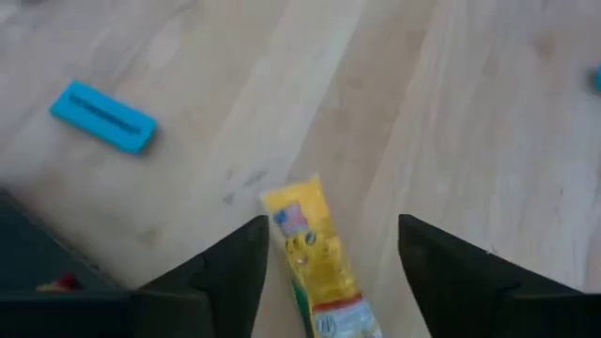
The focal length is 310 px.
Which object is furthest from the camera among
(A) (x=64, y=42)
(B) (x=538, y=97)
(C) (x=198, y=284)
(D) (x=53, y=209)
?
(B) (x=538, y=97)

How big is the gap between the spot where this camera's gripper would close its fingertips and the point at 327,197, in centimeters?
6.5

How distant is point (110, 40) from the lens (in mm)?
183

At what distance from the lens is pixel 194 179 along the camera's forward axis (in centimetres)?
16.7

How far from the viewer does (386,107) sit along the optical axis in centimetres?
19.5

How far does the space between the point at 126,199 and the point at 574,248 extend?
26.4cm

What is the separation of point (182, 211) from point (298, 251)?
66 mm

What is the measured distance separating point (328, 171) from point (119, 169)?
0.115 metres

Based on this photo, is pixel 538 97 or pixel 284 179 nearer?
pixel 284 179

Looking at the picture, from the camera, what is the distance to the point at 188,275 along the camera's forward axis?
64 millimetres

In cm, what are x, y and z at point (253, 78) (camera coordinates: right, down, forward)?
(-3.1, -5.8, 18.8)

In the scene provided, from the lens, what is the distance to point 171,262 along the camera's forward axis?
155mm

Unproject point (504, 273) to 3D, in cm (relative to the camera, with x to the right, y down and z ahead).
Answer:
(4.3, 2.2, 6.4)

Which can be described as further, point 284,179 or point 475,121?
point 475,121

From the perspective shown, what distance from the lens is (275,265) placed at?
161 mm

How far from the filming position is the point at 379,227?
0.174 meters

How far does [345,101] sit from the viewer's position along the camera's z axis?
7.57 inches

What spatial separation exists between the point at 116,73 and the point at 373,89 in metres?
0.157

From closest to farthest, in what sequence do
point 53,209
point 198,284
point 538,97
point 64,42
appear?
point 198,284 → point 53,209 → point 64,42 → point 538,97

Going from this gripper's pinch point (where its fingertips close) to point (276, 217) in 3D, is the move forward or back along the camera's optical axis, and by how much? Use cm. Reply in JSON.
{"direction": "forward", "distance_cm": 3.8}

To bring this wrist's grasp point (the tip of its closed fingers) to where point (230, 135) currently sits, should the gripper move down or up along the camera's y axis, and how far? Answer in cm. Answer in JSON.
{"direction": "up", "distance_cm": 4.0}

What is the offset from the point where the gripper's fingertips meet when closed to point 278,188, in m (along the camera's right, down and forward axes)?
(-0.024, -0.010, 0.062)

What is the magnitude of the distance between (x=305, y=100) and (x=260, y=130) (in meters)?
0.035

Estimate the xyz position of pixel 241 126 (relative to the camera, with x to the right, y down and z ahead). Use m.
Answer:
(-0.036, -0.027, 0.179)

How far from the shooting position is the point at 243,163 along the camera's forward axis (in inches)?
6.82

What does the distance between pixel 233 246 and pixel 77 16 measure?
19.7 cm

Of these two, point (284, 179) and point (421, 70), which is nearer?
point (284, 179)
